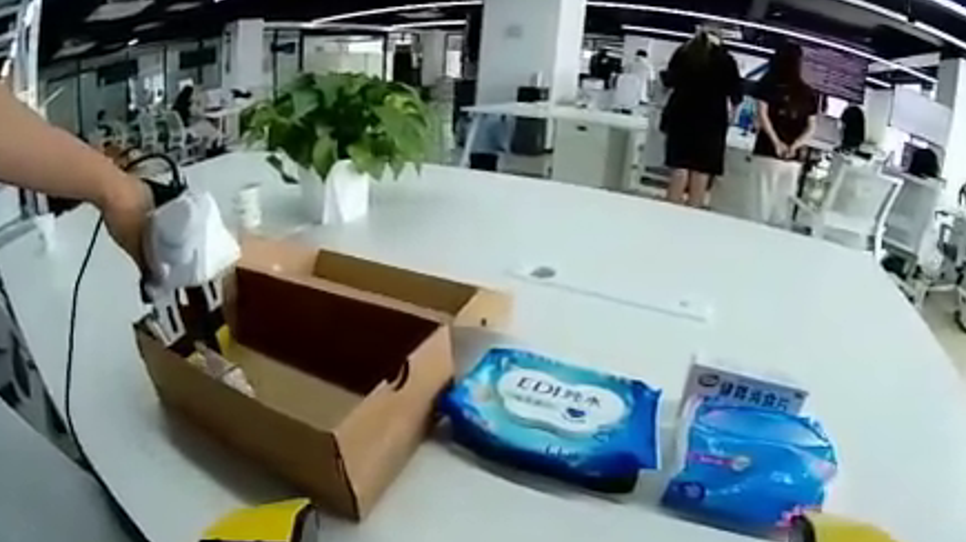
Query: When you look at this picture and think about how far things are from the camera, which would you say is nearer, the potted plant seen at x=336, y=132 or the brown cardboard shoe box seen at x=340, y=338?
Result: the brown cardboard shoe box
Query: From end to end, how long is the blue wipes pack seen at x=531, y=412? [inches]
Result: approximately 6.8 inches
